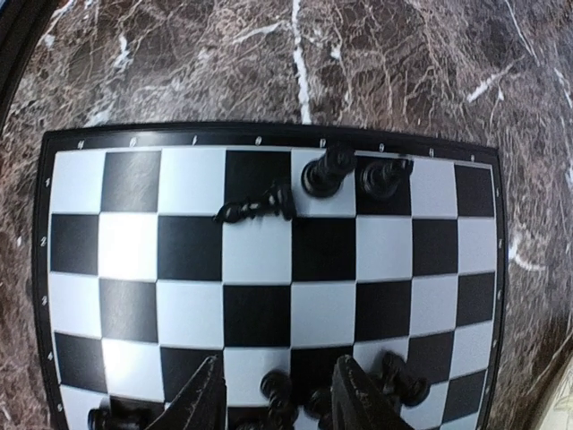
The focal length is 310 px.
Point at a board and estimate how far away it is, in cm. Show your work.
Pixel: (255, 313)
Edges: (269, 124), (269, 370)
Apparent size = 370 - 124 = 246 px
Actual size ≈ 11.9 cm
Depth = focal length · actual size / apparent size = 310 · 11.9 / 246 = 15.0 cm
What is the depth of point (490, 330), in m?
0.149
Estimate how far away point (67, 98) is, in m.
0.154
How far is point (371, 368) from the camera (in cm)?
13.9
